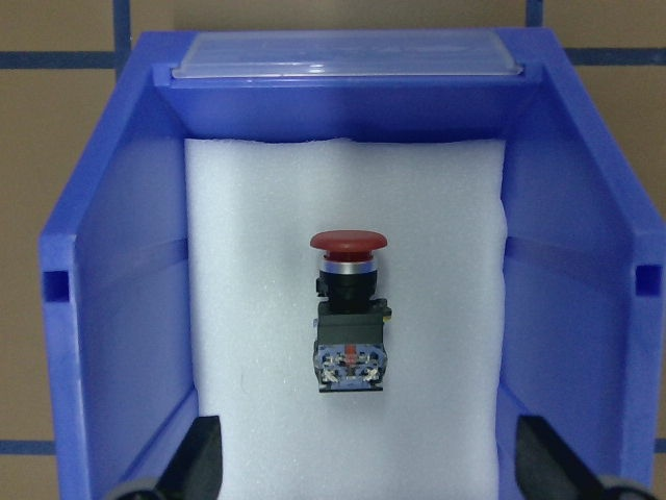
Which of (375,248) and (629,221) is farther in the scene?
(375,248)

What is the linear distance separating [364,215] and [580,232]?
11.0cm

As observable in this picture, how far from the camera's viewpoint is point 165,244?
23.4 cm

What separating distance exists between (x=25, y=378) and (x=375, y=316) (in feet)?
0.75

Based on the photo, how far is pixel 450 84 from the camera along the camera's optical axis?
0.22m

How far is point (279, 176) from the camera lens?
258 millimetres

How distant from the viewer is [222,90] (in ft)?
0.73

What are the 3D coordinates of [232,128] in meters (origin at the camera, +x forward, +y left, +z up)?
(0.251, 0.054, 0.064)

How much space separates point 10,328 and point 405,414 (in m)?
0.25

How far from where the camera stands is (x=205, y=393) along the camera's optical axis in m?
0.27

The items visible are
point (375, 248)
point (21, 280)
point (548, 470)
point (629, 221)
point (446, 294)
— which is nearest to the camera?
point (548, 470)

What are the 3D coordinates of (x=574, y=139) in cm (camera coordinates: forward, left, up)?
(18.7, -9.3, 4.4)

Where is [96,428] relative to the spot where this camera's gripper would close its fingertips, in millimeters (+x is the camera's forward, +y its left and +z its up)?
(10, 97, -5)

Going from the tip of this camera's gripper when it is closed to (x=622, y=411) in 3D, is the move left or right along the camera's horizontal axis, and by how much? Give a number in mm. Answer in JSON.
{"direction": "right", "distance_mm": 83}

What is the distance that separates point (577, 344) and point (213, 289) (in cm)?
17.9

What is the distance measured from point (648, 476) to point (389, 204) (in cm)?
16.1

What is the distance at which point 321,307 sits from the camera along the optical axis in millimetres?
247

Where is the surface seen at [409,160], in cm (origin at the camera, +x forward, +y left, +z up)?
(25.8, -3.9, 4.9)

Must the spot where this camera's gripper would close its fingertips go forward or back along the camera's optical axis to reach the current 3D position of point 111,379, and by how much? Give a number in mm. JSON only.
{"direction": "forward", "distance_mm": 21}

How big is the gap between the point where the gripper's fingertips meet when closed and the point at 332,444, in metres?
0.13

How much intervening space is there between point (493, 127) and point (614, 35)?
0.11 meters

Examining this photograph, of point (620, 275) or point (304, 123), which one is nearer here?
point (620, 275)

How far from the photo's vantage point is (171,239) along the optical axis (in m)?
0.24

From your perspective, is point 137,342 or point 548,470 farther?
point 137,342

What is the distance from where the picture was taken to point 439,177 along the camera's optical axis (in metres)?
0.26

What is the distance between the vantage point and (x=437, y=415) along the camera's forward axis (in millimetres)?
274

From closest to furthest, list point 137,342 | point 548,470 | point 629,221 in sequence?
point 548,470, point 629,221, point 137,342
